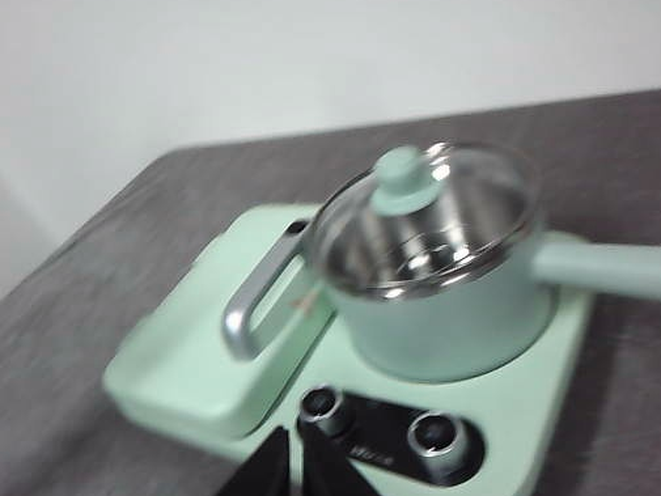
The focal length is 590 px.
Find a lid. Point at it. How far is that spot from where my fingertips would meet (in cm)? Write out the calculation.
Where the fingertips would meet: at (298, 444), depth ≈ 12.3 cm
Lid: at (420, 225), depth ≈ 42.8 cm
Ahead = object depth - fingertip depth = 42.8 - 12.3 = 30.5 cm
Right of the fingertips ≈ 9.2 cm
Down from the fingertips ≈ -8.6 cm
Total distance = √(ahead² + right² + down²) = √(30.5² + 9.2² + (-8.6)²) = 33.0 cm
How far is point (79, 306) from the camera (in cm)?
80.0
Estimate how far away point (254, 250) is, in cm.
55.1
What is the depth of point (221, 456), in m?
0.504
